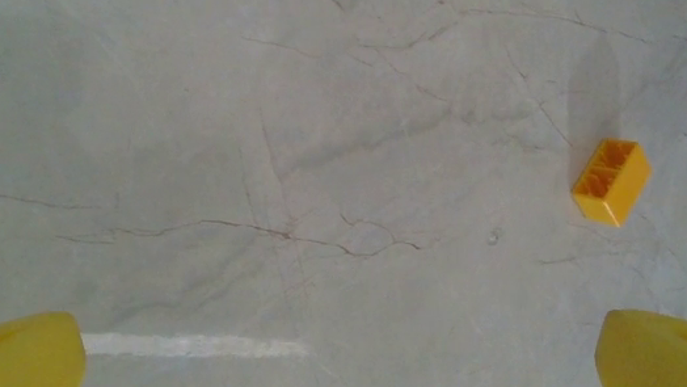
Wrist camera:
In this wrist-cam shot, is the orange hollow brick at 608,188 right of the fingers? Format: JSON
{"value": true}
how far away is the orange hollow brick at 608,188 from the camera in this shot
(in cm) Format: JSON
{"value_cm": 20.8}
